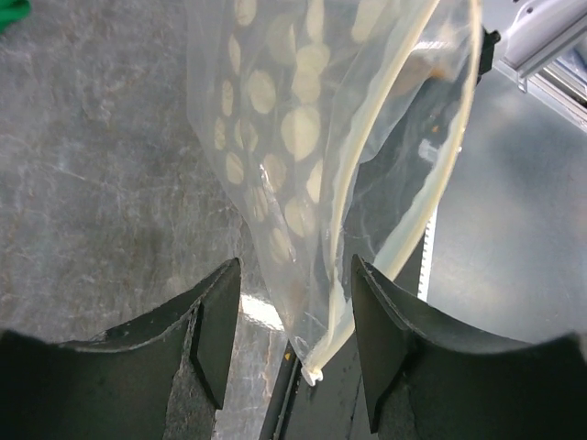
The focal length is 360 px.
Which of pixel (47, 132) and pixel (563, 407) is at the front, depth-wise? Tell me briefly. Looks like pixel (563, 407).
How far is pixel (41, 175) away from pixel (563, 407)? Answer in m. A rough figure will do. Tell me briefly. Around 0.36 metres.
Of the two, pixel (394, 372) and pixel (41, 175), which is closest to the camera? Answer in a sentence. It looks like pixel (394, 372) is nearer.
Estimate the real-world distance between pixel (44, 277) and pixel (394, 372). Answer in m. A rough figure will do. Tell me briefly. Around 0.29 metres.
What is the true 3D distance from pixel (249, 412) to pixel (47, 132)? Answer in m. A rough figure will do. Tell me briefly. Just about 0.30 metres.
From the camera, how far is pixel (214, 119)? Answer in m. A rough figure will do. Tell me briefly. Estimated at 0.37 metres.
